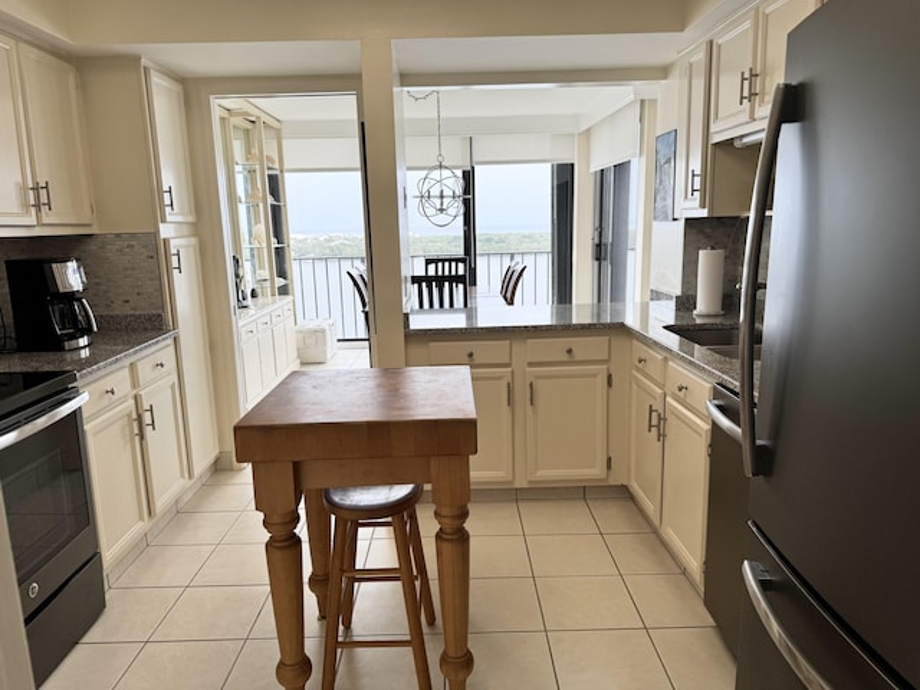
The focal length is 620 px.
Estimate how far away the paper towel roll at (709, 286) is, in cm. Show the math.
Endpoints: (711, 248), (708, 316)
Real size ≈ 32.8 cm
Apparent size = √((711 − 708)² + (316 − 248)²) = 68 px
Distance = focal length × real size ÷ apparent size = 620 × 32.8 ÷ 68 = 299.1 cm
